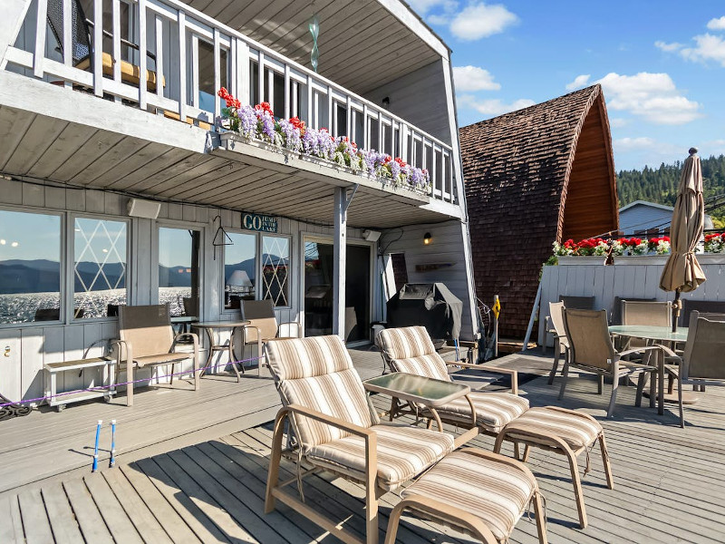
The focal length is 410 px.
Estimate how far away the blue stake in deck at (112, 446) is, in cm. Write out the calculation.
Opposite edges: (113, 419), (112, 467)
Real size ≈ 34.1 cm
Size in pixels = √((113 − 112)² + (467 − 419)²) = 48 px
Distance = focal length × real size ÷ size in pixels = 410 × 34.1 ÷ 48 = 291.3 cm
